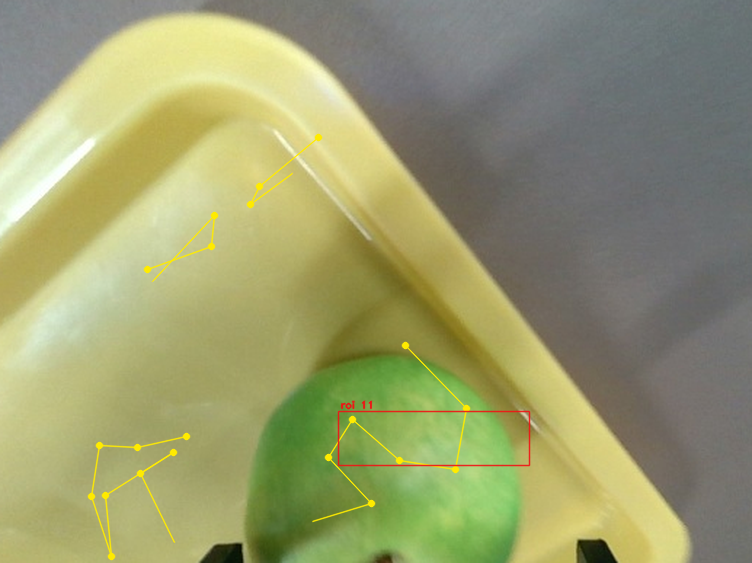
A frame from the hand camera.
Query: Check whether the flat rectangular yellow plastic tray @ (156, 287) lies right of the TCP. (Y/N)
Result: N
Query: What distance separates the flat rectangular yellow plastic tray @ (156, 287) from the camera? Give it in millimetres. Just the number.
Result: 171
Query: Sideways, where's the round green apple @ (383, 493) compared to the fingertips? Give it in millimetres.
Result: 6 to the left
